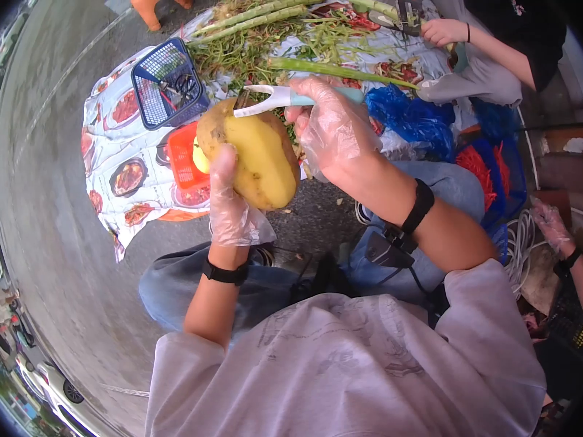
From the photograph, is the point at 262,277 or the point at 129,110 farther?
the point at 129,110

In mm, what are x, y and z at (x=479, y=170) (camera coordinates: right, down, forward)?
(741, -186, 634)

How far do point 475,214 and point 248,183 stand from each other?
336 millimetres

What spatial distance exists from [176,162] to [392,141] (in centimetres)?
74.1

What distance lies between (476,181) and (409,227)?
0.182m

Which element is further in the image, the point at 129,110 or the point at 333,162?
the point at 129,110

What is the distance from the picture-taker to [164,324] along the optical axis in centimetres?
34.1

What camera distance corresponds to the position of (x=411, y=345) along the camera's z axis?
19.8 centimetres

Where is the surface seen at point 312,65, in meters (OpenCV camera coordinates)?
(0.080, -0.541, 0.659)

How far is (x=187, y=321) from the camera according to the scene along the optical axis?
0.316 m

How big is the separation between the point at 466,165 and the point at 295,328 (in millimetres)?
842

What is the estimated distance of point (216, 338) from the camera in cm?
31.3

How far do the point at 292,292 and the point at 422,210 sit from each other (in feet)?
1.054

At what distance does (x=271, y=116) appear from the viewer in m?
0.236

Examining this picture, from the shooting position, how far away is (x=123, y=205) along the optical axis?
2.566 ft

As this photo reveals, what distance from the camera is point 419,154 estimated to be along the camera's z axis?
724mm

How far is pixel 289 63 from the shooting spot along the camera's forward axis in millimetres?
647

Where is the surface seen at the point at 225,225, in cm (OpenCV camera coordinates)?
(-8.2, 0.9, 27.3)

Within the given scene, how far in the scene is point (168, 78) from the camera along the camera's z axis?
68.8cm

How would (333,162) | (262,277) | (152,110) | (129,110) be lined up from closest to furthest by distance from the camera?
(333,162), (262,277), (152,110), (129,110)

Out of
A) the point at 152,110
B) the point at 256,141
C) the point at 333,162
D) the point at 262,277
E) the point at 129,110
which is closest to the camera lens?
the point at 333,162

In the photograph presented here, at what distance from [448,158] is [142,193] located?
3.881 feet
